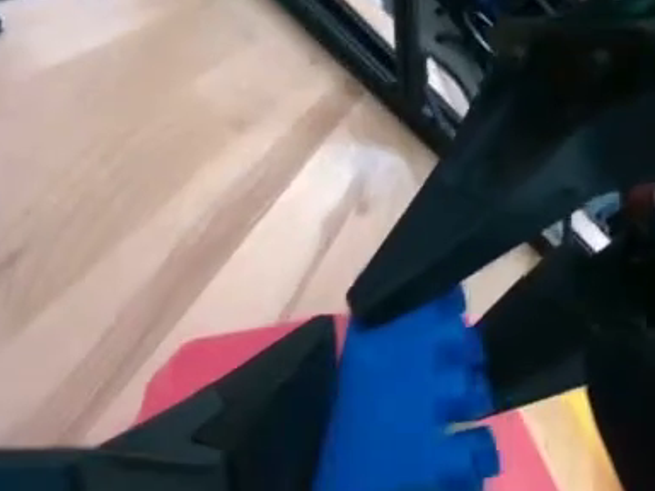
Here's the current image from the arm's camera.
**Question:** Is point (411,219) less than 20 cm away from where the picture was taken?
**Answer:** yes

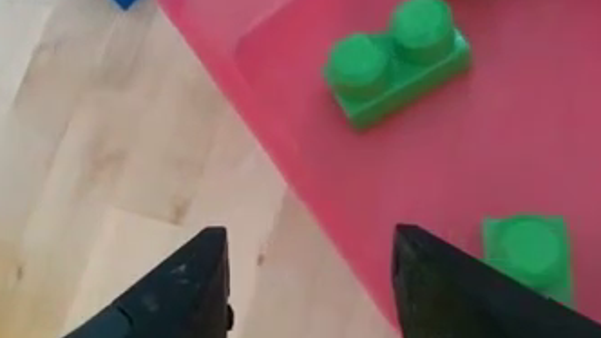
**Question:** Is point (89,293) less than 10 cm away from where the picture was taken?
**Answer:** no

